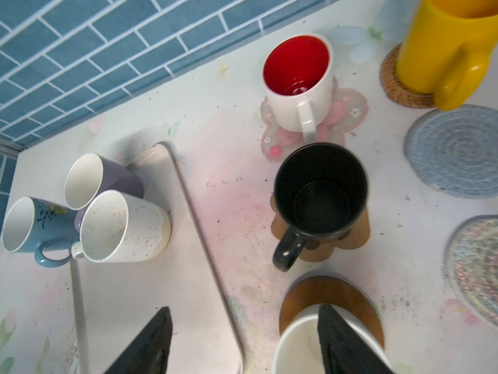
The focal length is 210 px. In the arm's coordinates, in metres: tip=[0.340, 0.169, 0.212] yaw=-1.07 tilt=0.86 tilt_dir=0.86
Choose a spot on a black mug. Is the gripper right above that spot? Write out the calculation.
Black mug: pixel (320, 180)
Spot straight below the gripper: (299, 286)
Gap right in the image ≈ 0.038 m
Gap up in the image ≈ 0.122 m
Image right, in the arm's axes = (cos(yaw), sin(yaw)) = (cos(-1.07), sin(-1.07)) = (0.480, -0.877)
Image up, in the arm's axes = (-sin(yaw), cos(yaw)) = (0.877, 0.480)
Move = gap right * image right + gap up * image up = 0.038 * (0.480, -0.877) + 0.122 * (0.877, 0.480) = (0.125, 0.025) m
Target = tip + move = (0.340, 0.169) + (0.125, 0.025) = (0.465, 0.194) m
Distance to move = sqrt(0.125^2 + 0.025^2) = 0.127 m
Lined up (within 0.02 m)? 0.127 >= 0.02, so no
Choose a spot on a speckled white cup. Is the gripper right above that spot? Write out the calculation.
Speckled white cup: pixel (126, 229)
Spot straight below the gripper: (299, 286)
Gap right in the image ≈ -0.197 m
Gap up in the image ≈ 0.061 m
Image right, in the arm's axes = (cos(yaw), sin(yaw)) = (cos(-1.07), sin(-1.07)) = (0.480, -0.877)
Image up, in the arm's axes = (-sin(yaw), cos(yaw)) = (0.877, 0.480)
Move = gap right * image right + gap up * image up = -0.197 * (0.480, -0.877) + 0.061 * (0.877, 0.480) = (-0.041, 0.202) m
Target = tip + move = (0.340, 0.169) + (-0.041, 0.202) = (0.299, 0.371) m
Distance to move = sqrt((-0.041)^2 + 0.202^2) = 0.206 m
Lined up (within 0.02 m)? 0.206 >= 0.02, so no
